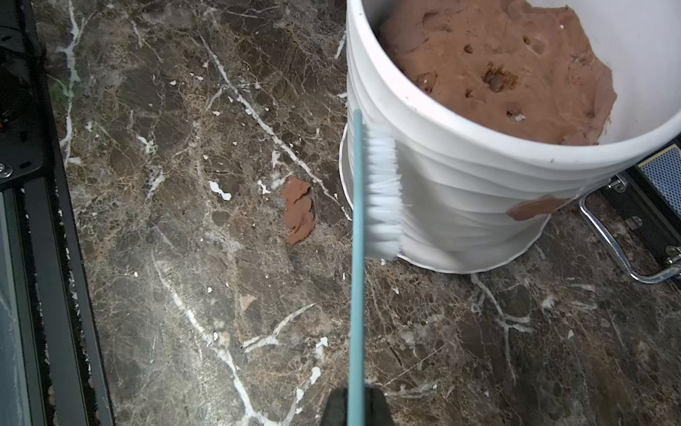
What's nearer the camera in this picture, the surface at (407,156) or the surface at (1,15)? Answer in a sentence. Between the surface at (407,156) and the surface at (1,15), the one more in the foreground is the surface at (407,156).
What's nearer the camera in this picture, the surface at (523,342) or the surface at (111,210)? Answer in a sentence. Between the surface at (523,342) and the surface at (111,210), the one more in the foreground is the surface at (523,342).
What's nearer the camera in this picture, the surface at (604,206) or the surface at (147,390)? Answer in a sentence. Between the surface at (604,206) and the surface at (147,390), the one more in the foreground is the surface at (147,390).
